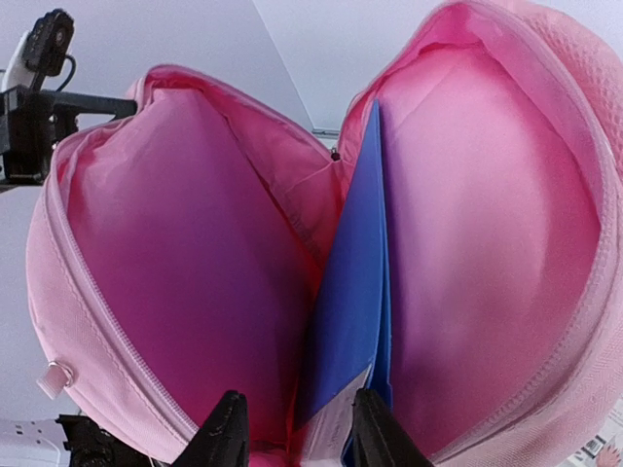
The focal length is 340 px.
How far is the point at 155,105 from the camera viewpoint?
0.681 feet

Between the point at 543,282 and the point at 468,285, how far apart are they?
3.1cm

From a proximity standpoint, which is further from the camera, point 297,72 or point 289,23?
point 297,72

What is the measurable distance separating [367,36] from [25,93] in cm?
53.8

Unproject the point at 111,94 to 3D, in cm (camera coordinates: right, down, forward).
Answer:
(-30.8, -22.3, 44.4)

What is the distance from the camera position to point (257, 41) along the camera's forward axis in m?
0.633

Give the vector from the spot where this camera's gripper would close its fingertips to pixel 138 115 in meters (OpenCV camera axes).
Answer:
(-0.116, -0.133, 0.107)

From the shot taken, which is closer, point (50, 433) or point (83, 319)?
point (83, 319)

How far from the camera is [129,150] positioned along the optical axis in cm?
17.9

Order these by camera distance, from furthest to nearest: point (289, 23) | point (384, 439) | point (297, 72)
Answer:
point (297, 72), point (289, 23), point (384, 439)

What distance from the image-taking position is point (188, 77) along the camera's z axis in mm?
236

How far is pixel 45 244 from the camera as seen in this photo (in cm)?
11.9

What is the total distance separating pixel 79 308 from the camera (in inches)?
4.55

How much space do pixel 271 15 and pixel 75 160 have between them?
0.609 m

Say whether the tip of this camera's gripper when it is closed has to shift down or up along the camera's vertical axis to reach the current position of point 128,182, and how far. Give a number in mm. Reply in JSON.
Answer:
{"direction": "up", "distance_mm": 81}

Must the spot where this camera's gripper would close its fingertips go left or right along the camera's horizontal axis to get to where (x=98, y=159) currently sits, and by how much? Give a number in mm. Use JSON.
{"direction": "left", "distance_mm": 120}

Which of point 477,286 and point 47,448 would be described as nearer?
point 477,286

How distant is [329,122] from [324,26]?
25.5 cm

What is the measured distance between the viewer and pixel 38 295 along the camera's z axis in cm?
11.4

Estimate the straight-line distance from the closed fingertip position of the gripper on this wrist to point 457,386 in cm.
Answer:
5.5

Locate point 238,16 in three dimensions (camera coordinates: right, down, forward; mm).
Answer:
(-136, -445, 577)

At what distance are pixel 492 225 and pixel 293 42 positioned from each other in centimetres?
65.5

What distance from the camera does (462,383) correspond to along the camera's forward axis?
0.104 metres

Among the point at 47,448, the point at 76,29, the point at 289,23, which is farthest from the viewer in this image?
the point at 289,23

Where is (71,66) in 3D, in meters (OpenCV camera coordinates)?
(-0.352, -0.253, 0.378)

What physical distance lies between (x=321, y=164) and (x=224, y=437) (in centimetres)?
33.3

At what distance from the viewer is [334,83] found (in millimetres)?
666
